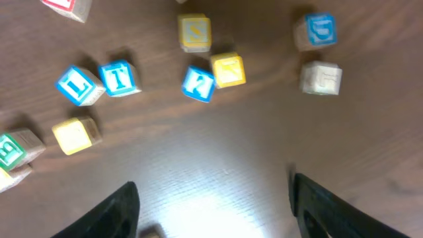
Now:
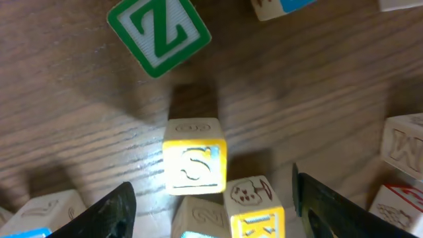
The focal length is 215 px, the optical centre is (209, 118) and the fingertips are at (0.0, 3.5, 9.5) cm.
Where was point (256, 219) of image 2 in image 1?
[227, 63]
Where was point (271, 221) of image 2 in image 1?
[236, 65]
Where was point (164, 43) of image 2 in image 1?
out of view
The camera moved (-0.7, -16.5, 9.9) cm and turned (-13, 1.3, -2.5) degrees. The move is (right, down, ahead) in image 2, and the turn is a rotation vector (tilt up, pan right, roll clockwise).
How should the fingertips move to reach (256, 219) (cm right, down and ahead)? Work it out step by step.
Match in image 1: (227, 63)
Lens distortion: small
With the camera's turn undone = (227, 63) rotated by (13, -1.3, 2.5) degrees = (227, 8)
Parallax in y = 8 - 219 = -211 px
Pixels from centre = 8 - 118 = -110 px
Depth = (focal length × move down - pixels from centre × move ahead) / parallax = (215 × (-16.5) - (-110) × 9.9) / (-211) = (-3547.5 - (-1089)) / (-211) = -2458.5 / (-211) = 11.7 cm
Right of the camera = (x - centre x) × depth / focal length = (256 - 209) × 11.7 / 215 = 2.6 cm
Down from the camera = (y - centre y) × depth / focal length = (219 - 118) × 11.7 / 215 = 5.5 cm
Offset = (right, down, depth) - fingertips = (2.6, 5.5, 11.7) - (0.0, 3.5, 9.5) = (2.6, 2.0, 2.2) cm
If I closed now, would that point be between the fingertips? no
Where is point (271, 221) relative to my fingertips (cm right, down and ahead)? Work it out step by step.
Match in image 1: (236, 65)
Lens distortion: small
With the camera's turn undone = (236, 65) rotated by (13, -1.3, 2.5) degrees = (237, 11)
Parallax in y = 11 - 221 = -210 px
Pixels from centre = 11 - 118 = -107 px
Depth = (focal length × move down - pixels from centre × move ahead) / parallax = (215 × (-16.5) - (-107) × 9.9) / (-210) = (-3547.5 - (-1059.3)) / (-210) = -2488.2 / (-210) = 11.8 cm
Right of the camera = (x - centre x) × depth / focal length = (271 - 209) × 11.8 / 215 = 3.4 cm
Down from the camera = (y - centre y) × depth / focal length = (221 - 118) × 11.8 / 215 = 5.7 cm
Offset = (right, down, depth) - fingertips = (3.4, 5.7, 11.8) - (0.0, 3.5, 9.5) = (3.4, 2.2, 2.3) cm
If I closed now, would that point be between the fingertips? no
